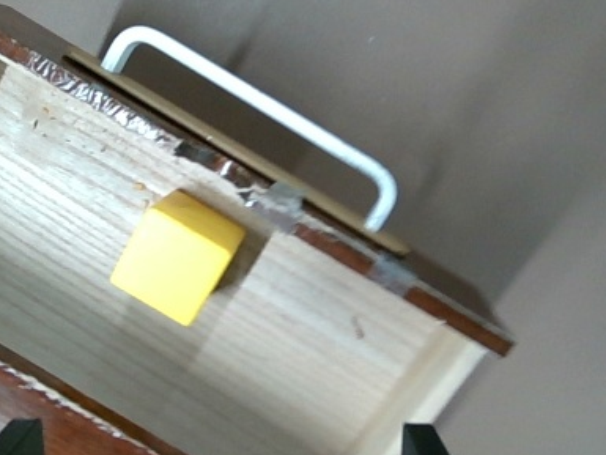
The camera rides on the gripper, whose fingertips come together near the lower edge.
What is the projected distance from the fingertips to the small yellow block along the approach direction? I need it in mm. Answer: It's 155 millimeters.
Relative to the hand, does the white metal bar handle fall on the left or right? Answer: The answer is left.
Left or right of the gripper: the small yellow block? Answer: From what I can see, left.
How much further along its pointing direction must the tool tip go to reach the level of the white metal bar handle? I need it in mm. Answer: It's 162 millimeters.
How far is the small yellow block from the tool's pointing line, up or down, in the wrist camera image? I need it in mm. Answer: Approximately 19 millimeters up.
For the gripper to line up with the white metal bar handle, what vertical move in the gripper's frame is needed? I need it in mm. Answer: Offset is 133 millimeters up.
